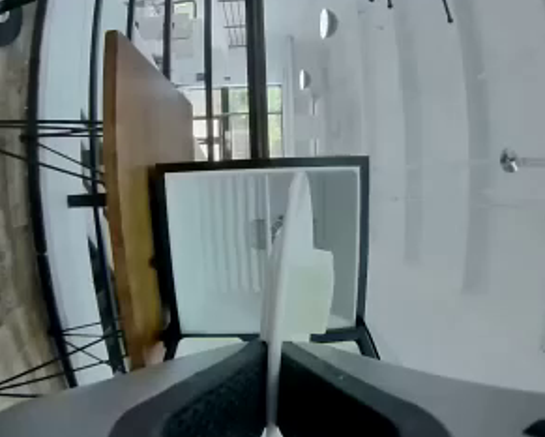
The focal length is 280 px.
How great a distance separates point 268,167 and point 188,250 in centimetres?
34.6

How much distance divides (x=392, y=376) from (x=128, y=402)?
0.073m

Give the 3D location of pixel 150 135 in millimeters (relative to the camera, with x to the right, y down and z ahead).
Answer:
(-371, -251, 802)

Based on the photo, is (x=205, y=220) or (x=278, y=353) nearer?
(x=278, y=353)

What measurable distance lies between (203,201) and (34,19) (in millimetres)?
1805

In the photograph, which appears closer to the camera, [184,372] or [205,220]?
[184,372]

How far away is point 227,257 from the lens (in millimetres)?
858

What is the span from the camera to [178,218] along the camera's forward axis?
2.656 ft

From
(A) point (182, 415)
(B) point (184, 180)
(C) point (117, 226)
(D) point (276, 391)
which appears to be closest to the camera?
(A) point (182, 415)

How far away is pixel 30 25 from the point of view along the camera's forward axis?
120.3 centimetres

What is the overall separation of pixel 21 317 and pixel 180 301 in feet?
3.849

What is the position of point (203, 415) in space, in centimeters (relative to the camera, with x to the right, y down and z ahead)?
(-1.9, 5.6, 7.0)

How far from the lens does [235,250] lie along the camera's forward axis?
857mm

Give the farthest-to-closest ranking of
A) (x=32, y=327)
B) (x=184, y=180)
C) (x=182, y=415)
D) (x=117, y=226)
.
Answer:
(x=32, y=327) → (x=184, y=180) → (x=117, y=226) → (x=182, y=415)

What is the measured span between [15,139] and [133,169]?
4.088 ft

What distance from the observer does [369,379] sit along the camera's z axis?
7.4 cm

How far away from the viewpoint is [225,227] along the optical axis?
839 mm

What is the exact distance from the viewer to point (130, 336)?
0.680 meters

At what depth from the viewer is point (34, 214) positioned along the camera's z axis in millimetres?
1346

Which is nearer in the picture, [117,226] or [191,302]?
[117,226]

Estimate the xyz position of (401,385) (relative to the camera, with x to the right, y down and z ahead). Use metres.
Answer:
(0.036, 0.046, 0.069)

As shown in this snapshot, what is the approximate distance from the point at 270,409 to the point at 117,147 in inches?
26.46

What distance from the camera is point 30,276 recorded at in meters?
1.309
